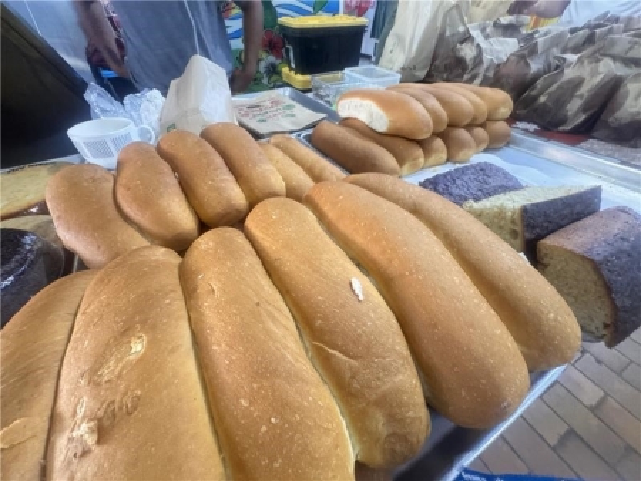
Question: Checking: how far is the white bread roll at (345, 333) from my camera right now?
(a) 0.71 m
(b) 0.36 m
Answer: (b) 0.36 m

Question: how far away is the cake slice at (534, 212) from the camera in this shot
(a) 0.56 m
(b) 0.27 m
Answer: (a) 0.56 m

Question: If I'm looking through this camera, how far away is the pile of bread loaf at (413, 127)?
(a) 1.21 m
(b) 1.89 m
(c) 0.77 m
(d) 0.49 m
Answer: (c) 0.77 m

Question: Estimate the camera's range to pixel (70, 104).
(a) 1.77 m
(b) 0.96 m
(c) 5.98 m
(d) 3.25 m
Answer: (b) 0.96 m

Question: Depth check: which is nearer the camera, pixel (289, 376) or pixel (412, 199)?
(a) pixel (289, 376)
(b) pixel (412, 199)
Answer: (a) pixel (289, 376)

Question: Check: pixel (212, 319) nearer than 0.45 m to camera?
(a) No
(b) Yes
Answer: (b) Yes

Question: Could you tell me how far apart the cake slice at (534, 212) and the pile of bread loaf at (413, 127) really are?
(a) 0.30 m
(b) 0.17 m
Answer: (a) 0.30 m

